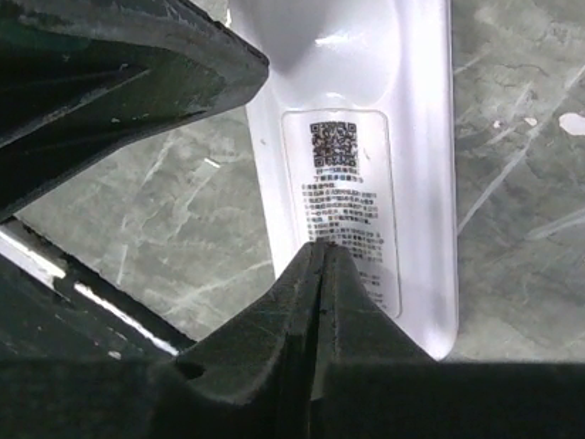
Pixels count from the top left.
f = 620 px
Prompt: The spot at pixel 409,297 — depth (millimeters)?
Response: 153 mm.

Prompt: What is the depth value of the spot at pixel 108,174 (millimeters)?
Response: 191 mm.

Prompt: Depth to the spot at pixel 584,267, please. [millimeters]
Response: 157 mm.

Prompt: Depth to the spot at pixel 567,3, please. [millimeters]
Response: 128 mm.

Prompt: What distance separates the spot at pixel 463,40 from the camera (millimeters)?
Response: 139 mm.

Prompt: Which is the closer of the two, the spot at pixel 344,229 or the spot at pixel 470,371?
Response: The spot at pixel 470,371.

